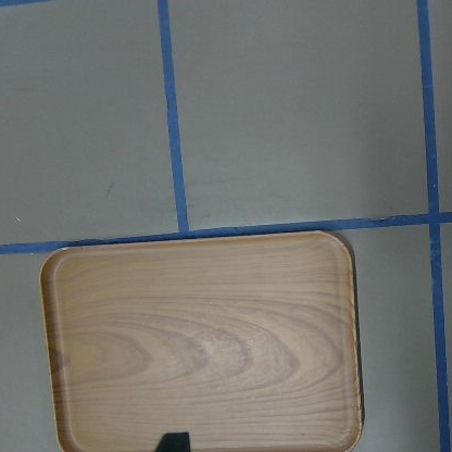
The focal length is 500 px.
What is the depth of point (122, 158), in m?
0.50
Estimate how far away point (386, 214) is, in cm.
48.5
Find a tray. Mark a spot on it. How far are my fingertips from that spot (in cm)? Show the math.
Where the fingertips would meet: pixel (340, 443), depth: about 16.0 cm
Tray: pixel (217, 339), depth: about 50.6 cm
Ahead = object depth - fingertip depth = 50.6 - 16.0 = 34.6 cm
Right of the fingertips: about -9.7 cm
Down from the fingertips: about 2.0 cm
Distance = sqrt(ahead^2 + right^2 + down^2) = sqrt(34.6^2 + (-9.7)^2 + 2.0^2) = 36.0 cm
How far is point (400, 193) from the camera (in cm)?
48.2
